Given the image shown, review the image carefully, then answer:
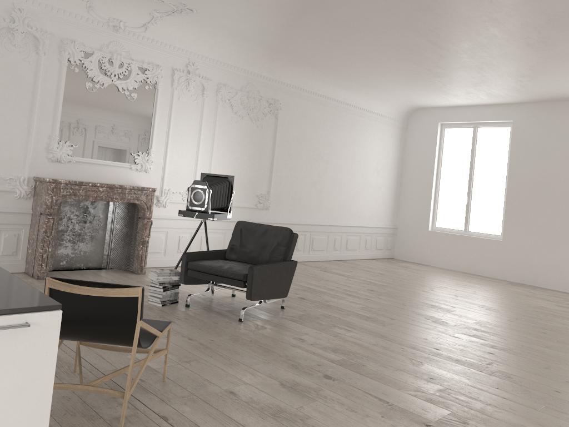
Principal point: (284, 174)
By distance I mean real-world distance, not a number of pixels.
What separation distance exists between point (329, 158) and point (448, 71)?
302 centimetres

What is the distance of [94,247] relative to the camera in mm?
7067

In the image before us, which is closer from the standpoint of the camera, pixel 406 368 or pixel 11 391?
pixel 11 391

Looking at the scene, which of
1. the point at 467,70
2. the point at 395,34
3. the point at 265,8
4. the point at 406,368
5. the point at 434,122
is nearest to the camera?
the point at 406,368

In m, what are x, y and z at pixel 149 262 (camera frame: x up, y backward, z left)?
(-1.35, -7.55, 2.08)

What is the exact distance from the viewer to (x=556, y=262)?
984 centimetres

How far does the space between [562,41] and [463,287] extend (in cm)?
447

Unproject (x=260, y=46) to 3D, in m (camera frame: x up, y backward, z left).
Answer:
(2.18, -8.43, 0.41)

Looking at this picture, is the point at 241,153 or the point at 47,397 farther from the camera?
the point at 241,153

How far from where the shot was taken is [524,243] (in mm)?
10296

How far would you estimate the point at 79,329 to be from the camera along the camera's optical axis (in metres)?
2.80

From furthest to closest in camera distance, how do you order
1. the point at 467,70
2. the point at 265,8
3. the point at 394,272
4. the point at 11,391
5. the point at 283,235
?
the point at 394,272 > the point at 467,70 > the point at 265,8 > the point at 283,235 > the point at 11,391

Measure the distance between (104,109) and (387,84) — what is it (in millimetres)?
5750

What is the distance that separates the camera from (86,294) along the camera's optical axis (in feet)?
8.76

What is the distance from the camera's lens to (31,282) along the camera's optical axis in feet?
19.1

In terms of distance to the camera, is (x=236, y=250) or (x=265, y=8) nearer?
(x=236, y=250)

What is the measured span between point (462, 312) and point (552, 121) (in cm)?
554

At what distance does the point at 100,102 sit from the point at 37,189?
1.47 m

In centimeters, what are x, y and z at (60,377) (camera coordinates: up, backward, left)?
(-135, -325, 148)

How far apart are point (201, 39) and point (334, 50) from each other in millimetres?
2190

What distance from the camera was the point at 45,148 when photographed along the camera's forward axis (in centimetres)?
643

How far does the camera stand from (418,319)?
19.6 feet

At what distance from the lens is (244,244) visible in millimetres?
5936
